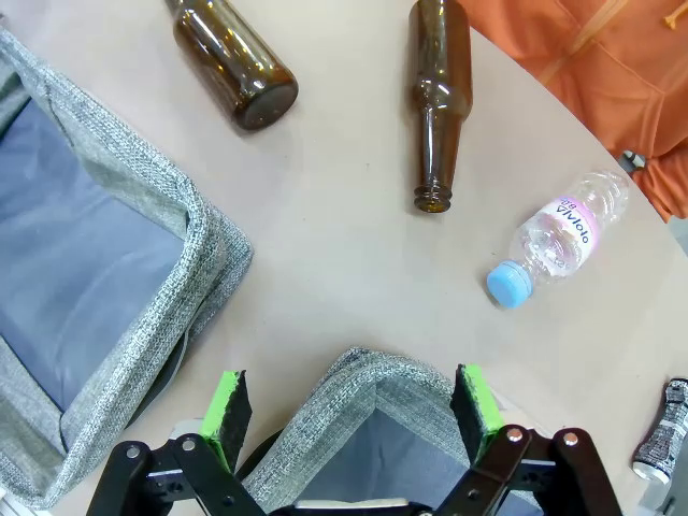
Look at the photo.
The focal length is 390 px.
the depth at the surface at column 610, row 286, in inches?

12.2 inches

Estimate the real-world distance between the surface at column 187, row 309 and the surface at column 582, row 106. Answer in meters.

0.427 meters

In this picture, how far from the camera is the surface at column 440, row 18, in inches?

10.4 inches

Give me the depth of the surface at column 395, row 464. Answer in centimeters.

24.9 centimeters

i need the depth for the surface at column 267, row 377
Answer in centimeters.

25.1 centimeters

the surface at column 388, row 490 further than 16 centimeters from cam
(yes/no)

Yes

